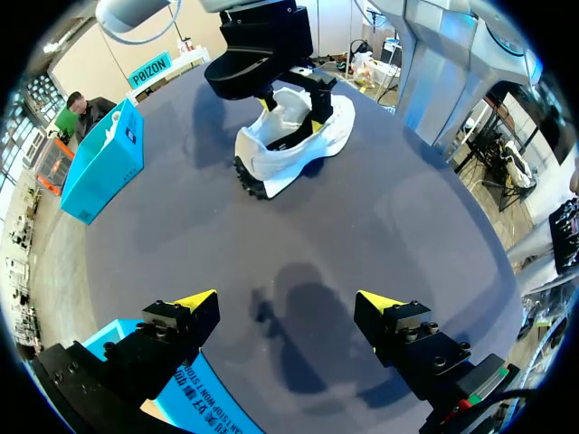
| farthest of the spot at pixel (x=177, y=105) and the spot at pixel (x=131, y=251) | the spot at pixel (x=177, y=105) |
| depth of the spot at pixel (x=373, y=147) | 35.4 centimetres |
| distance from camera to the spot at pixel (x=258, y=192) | 31.7 centimetres |
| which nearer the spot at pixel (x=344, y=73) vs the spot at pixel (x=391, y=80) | the spot at pixel (x=391, y=80) |
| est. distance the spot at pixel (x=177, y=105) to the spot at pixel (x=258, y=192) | 55.0 centimetres |
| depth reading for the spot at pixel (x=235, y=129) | 40.9 centimetres |
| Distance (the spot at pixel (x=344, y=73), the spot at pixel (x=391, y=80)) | 63.2 centimetres |
